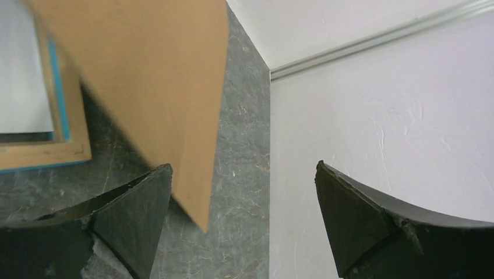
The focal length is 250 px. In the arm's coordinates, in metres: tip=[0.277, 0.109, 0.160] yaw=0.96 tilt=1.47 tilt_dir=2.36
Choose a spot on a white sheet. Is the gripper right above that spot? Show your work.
White sheet: pixel (24, 106)
Going straight down, the gripper lands at: (93, 200)
Offset right in the image ≈ -0.071 m
Offset up in the image ≈ 0.056 m
Image right, in the arm's axes = (cos(yaw), sin(yaw)) = (cos(0.96), sin(0.96)) = (0.574, 0.819)
Image up, in the arm's axes = (-sin(yaw), cos(yaw)) = (-0.819, 0.574)
Move = offset right × image right + offset up × image up = -0.071 × (0.574, 0.819) + 0.056 × (-0.819, 0.574) = (-0.087, -0.026) m
Target = tip + move = (0.277, 0.109) + (-0.087, -0.026) = (0.190, 0.083) m
Distance to move = √((-0.087)² + (-0.026)²) = 0.091 m
Lined up (within 0.02 m)? 0.091 ≥ 0.02, so no
